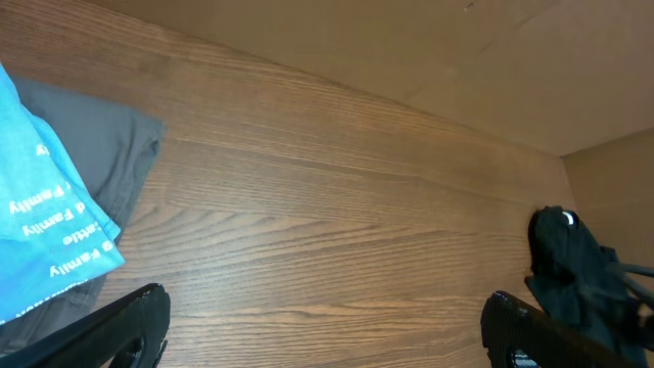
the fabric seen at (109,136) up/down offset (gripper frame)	down: 2.3 cm
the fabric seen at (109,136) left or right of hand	left
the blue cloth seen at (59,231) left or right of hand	left
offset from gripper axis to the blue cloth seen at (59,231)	left: 22.0 cm and down: 8.1 cm
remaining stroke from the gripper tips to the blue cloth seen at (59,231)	15.4 cm
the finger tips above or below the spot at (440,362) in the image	above
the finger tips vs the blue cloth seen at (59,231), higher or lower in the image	lower
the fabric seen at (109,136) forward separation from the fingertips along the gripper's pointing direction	22.5 cm
